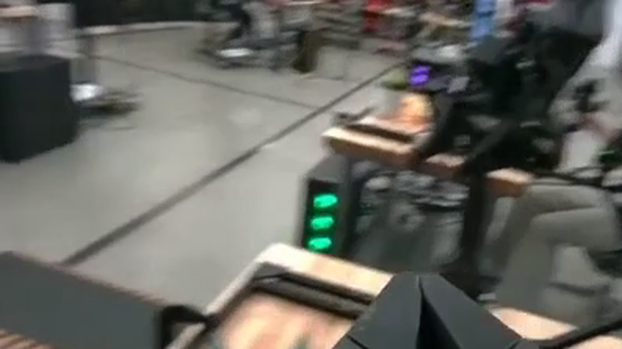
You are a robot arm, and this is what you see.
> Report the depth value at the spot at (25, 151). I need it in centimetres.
353.1 centimetres
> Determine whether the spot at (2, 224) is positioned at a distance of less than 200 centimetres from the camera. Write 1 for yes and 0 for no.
0
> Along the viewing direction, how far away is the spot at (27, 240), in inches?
105.5 inches
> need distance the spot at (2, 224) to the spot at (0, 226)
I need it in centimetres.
1.9 centimetres
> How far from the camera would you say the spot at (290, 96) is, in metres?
5.266 metres
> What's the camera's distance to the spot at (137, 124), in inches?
170.8 inches
